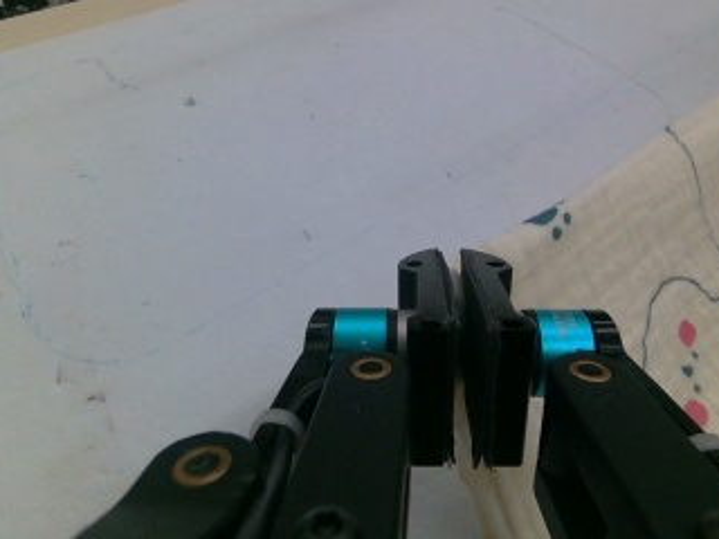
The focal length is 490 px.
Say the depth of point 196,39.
about 26.9 centimeters
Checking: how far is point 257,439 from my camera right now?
about 6.5 centimeters
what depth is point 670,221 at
about 16.5 centimeters
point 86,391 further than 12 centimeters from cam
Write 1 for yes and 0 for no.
1
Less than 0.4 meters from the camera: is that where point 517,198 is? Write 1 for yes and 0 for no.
1
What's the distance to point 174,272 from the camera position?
about 17.6 centimeters
